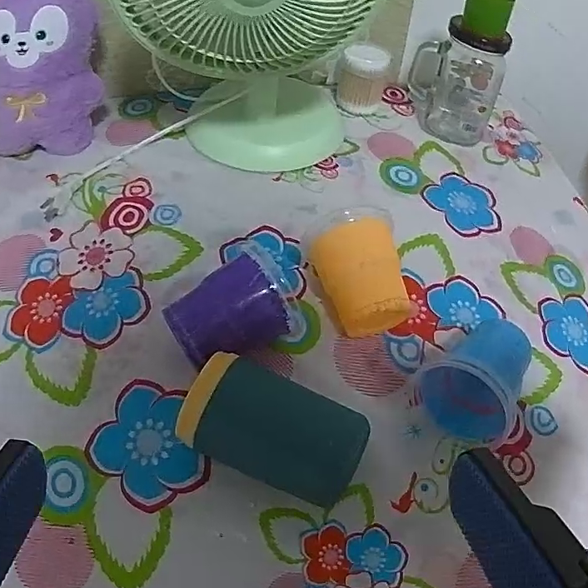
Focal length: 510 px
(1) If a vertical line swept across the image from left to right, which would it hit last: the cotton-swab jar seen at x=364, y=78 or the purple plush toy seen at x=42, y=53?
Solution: the cotton-swab jar
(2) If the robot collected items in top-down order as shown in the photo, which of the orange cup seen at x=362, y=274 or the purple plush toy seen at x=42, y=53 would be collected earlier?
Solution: the purple plush toy
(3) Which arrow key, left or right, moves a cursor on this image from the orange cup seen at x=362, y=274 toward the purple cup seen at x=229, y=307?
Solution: left
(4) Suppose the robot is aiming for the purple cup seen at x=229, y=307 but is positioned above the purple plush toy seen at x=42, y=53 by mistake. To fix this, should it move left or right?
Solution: right
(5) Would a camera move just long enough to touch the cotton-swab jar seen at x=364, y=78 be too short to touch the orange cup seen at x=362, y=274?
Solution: no
